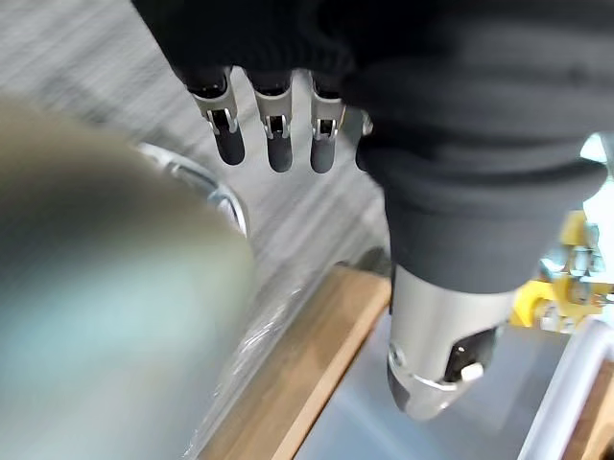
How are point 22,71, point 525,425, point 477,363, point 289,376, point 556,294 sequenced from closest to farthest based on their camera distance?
point 477,363 → point 525,425 → point 22,71 → point 289,376 → point 556,294

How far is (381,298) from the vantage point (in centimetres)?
59.7

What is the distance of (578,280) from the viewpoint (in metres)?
0.86

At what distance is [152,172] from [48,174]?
0.154 ft

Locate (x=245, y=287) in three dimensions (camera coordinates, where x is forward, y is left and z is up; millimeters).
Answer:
(125, 30, -21)

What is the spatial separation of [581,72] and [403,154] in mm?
31

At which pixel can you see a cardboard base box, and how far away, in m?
[307,384], 0.585 m

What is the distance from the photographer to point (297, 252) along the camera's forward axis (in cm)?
65.7

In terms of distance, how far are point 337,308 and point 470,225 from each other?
2.065 ft

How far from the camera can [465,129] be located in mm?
54

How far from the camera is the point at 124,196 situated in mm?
121

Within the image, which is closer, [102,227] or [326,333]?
[102,227]

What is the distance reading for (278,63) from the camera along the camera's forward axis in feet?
0.25

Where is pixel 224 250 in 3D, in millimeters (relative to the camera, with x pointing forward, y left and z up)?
(111, 35, -5)

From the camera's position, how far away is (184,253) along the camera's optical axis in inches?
3.79

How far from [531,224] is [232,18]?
82 millimetres

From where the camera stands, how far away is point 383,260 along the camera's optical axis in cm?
77.4

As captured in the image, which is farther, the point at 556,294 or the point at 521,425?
the point at 556,294
